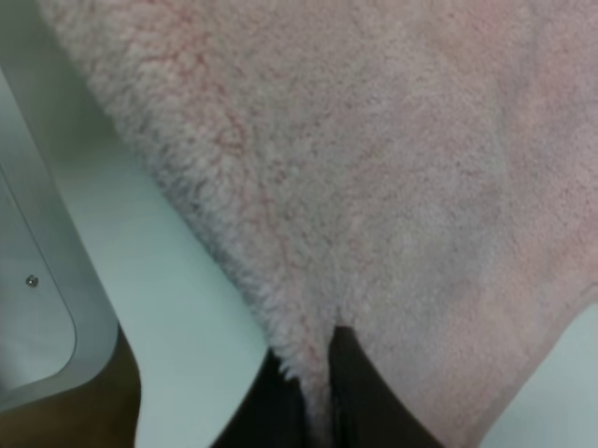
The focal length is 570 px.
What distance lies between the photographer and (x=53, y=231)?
25.5cm

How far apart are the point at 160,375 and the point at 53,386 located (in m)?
0.05

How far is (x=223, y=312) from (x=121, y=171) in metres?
0.08

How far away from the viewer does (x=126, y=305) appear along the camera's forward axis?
0.865 feet

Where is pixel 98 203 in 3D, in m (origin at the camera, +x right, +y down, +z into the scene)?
(-0.089, -0.009, 0.252)

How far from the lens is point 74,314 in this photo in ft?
0.87

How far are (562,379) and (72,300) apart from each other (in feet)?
0.73

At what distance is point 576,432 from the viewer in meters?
0.26

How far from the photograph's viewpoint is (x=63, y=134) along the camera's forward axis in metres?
0.24

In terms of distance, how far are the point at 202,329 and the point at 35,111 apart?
11.9 centimetres

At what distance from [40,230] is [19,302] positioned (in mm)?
39

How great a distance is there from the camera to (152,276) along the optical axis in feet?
0.85

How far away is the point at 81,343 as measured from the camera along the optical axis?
269mm

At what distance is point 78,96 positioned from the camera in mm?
239

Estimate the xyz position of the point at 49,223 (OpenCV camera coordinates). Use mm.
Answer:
(-112, 0, 254)

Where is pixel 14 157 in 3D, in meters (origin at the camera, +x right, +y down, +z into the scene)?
(-0.123, -0.029, 0.247)

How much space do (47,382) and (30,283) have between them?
0.05 metres

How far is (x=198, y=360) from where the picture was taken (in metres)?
0.27
